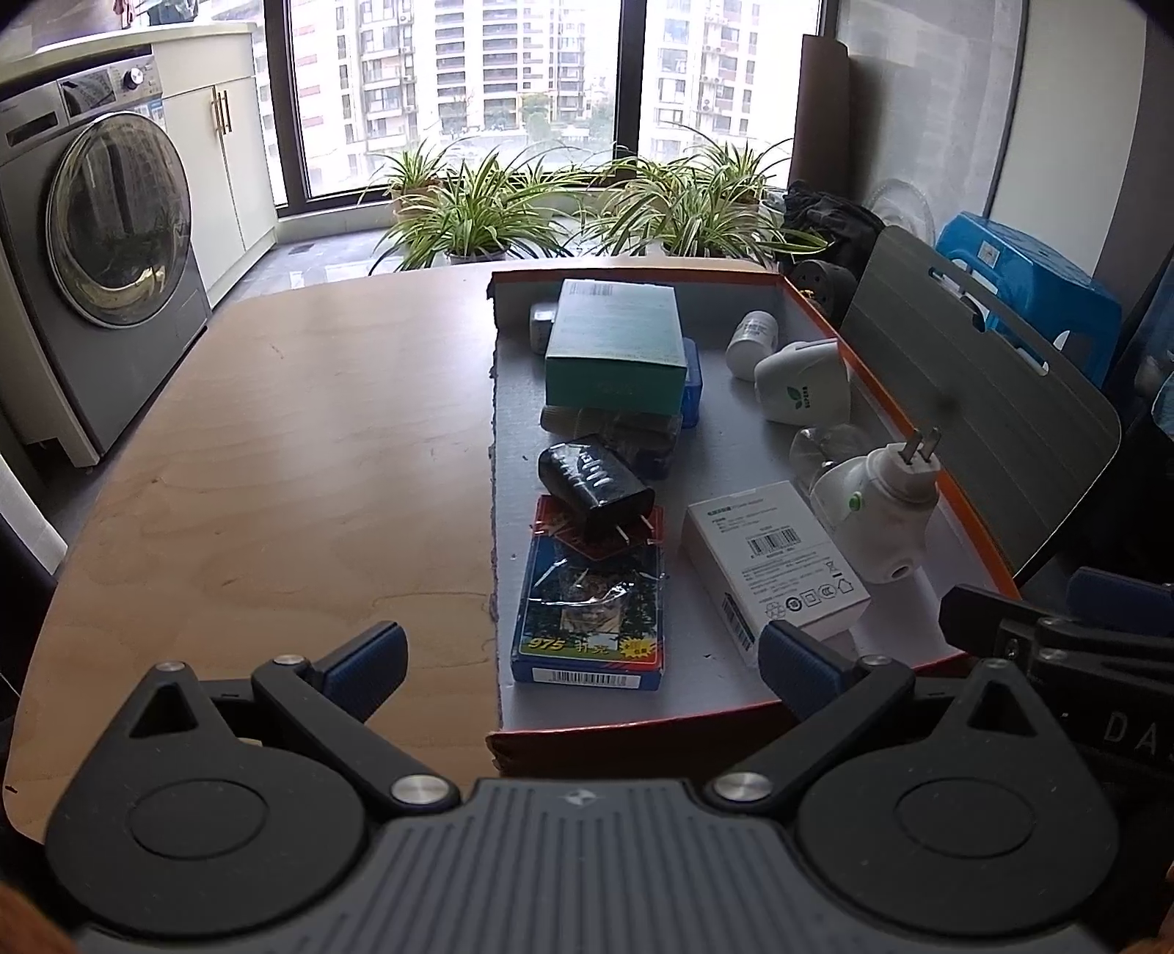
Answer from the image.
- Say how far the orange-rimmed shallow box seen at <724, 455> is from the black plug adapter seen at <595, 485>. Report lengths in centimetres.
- Approximately 10.4 centimetres.
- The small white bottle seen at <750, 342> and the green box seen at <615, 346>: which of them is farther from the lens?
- The small white bottle, by depth.
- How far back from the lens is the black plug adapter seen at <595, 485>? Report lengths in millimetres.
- 223 millimetres.
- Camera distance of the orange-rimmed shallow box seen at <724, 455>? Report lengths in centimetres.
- Maybe 29.5 centimetres.
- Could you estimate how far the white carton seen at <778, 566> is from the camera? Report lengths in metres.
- 0.213 metres.
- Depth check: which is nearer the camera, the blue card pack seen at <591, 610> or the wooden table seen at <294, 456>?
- The blue card pack is the nearer one.
